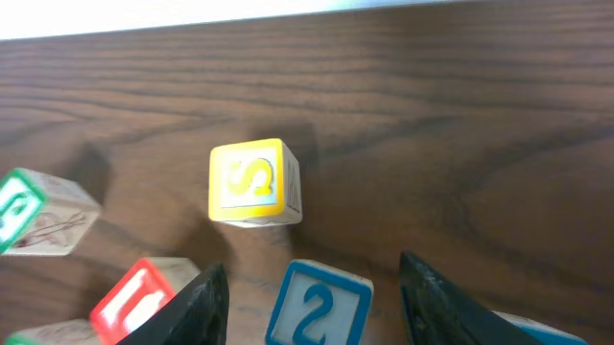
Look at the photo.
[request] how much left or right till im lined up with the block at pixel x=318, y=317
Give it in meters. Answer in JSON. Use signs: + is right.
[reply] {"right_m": 0.005}
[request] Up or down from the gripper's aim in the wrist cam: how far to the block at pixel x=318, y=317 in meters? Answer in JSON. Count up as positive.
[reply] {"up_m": -0.013}
